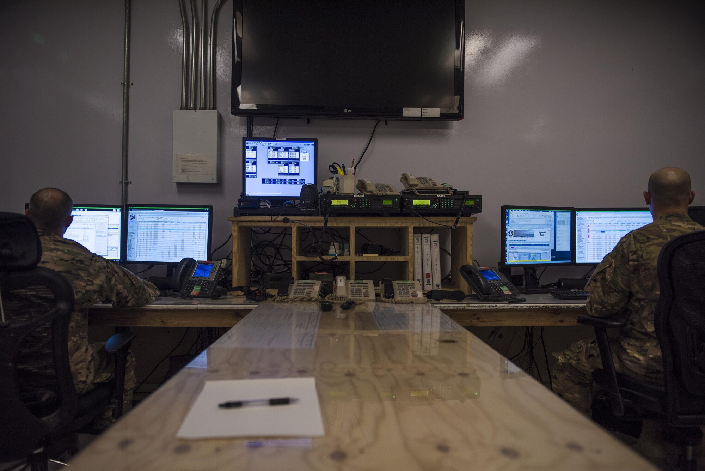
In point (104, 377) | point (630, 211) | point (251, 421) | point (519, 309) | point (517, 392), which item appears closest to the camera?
point (251, 421)

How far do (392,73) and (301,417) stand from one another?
225cm

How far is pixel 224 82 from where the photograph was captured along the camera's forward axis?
252cm

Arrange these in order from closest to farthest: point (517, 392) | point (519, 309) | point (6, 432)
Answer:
point (517, 392), point (6, 432), point (519, 309)

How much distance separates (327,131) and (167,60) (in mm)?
1072

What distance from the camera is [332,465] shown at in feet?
1.55

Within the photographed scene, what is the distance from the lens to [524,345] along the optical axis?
8.53ft

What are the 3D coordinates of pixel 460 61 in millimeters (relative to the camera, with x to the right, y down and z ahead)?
(654, -1053, 2471)

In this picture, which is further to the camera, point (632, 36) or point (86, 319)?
point (632, 36)

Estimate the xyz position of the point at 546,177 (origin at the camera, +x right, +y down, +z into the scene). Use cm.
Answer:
(125, -37, 261)

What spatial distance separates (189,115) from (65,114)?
0.80 meters

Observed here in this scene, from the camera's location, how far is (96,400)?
1414mm

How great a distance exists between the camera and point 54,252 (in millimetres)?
1386

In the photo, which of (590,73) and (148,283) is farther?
(590,73)

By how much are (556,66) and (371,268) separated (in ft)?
5.78

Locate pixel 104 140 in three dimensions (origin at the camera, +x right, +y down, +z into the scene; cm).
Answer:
(-154, -59, 252)

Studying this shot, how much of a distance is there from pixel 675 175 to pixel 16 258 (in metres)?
2.19

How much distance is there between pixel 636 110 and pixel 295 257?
2.40 metres

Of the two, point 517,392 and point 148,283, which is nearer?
point 517,392

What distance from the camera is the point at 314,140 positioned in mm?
2283

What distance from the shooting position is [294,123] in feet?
8.30

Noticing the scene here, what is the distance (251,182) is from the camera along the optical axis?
89.6 inches

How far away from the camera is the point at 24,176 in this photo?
2.52 meters
